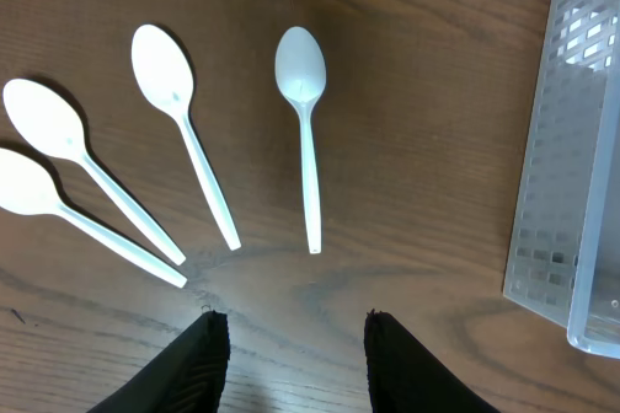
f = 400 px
To line up with the white plastic spoon at (47, 122), the gripper must shift left.
To line up with the white handle at (126, 203), the gripper must shift left.
The white handle at (126, 203) lies ahead of the gripper tips, along the gripper axis, by 180 mm.
